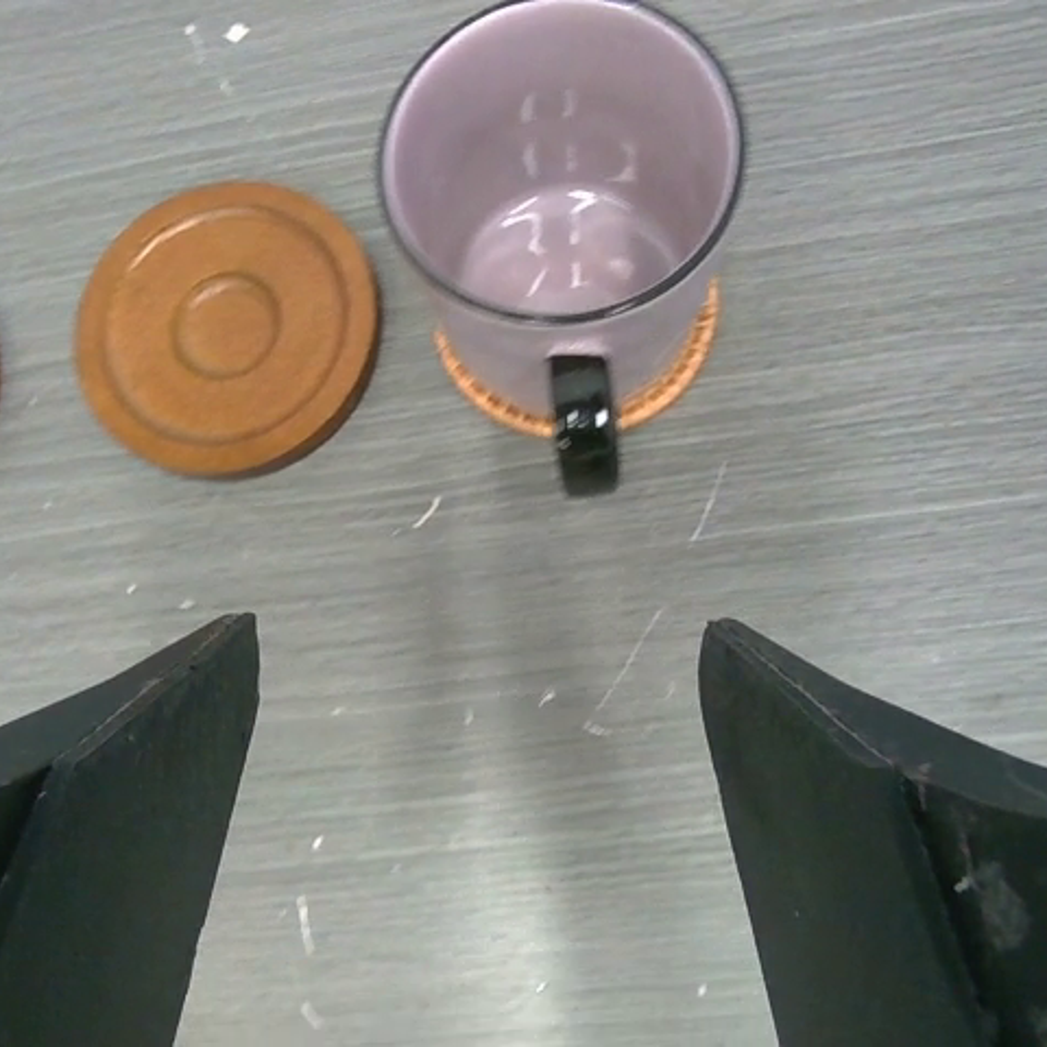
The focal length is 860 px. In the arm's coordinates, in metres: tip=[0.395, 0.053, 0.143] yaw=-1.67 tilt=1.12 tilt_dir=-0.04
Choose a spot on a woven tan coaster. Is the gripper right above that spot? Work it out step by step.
Woven tan coaster: at (638, 415)
Where the gripper would land: (529, 686)
Error right in the image ≈ 0.037 m
Error up in the image ≈ 0.087 m
Image right, in the arm's axes = (cos(yaw), sin(yaw)) = (cos(-1.67), sin(-1.67)) = (-0.099, -0.995)
Image up, in the arm's axes = (-sin(yaw), cos(yaw)) = (0.995, -0.099)
Move = error right * image right + error up * image up = 0.037 * (-0.099, -0.995) + 0.087 * (0.995, -0.099) = (0.083, -0.045) m
Goal = tip + move = (0.395, 0.053) + (0.083, -0.045) = (0.478, 0.008) m
Distance to move = sqrt(0.083^2 + (-0.045)^2) = 0.094 m
Lined up (within 0.02 m)? 0.094 >= 0.02, so no
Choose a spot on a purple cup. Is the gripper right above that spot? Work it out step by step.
Purple cup: at (559, 153)
Where the gripper would land: (529, 686)
Error right in the image ≈ 0.014 m
Error up in the image ≈ 0.161 m
Image right, in the arm's axes = (cos(yaw), sin(yaw)) = (cos(-1.67), sin(-1.67)) = (-0.099, -0.995)
Image up, in the arm's axes = (-sin(yaw), cos(yaw)) = (0.995, -0.099)
Move = error right * image right + error up * image up = 0.014 * (-0.099, -0.995) + 0.161 * (0.995, -0.099) = (0.159, -0.030) m
Goal = tip + move = (0.395, 0.053) + (0.159, -0.030) = (0.554, 0.023) m
Distance to move = sqrt(0.159^2 + (-0.030)^2) = 0.162 m
Lined up (within 0.02 m)? 0.162 >= 0.02, so no
